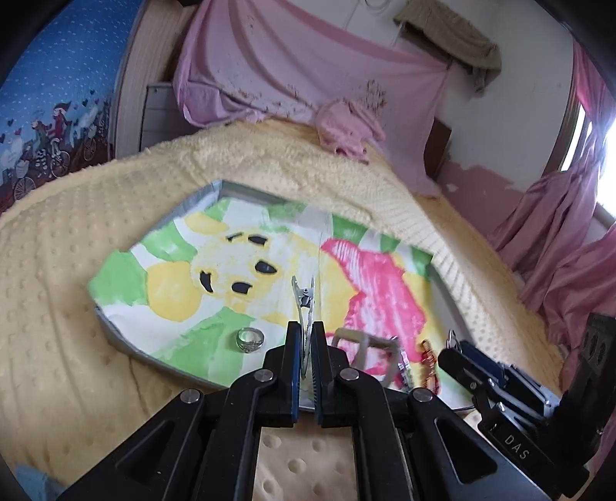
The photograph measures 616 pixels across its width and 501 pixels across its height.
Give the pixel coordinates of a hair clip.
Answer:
[305,300]

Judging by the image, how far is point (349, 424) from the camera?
2.63 inches

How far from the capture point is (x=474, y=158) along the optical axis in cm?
113.6

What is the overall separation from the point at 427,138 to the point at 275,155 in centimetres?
134.7

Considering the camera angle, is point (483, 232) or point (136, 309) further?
point (483, 232)

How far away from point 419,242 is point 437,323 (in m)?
0.24

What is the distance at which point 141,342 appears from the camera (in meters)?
0.12

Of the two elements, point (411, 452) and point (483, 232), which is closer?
point (411, 452)

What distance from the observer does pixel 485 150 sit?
1036 millimetres

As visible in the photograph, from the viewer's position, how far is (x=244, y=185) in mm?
301

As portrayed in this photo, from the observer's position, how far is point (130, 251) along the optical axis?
0.470ft

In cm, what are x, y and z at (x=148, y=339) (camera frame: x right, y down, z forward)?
(-10.6, 4.9, 13.2)

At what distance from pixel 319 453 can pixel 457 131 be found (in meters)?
2.01

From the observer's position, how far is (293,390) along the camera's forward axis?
7.5cm

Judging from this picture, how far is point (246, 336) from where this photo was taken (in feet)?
0.56

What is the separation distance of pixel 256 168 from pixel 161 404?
457 mm

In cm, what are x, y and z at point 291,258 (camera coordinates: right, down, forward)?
(-1.4, -1.1, 26.8)
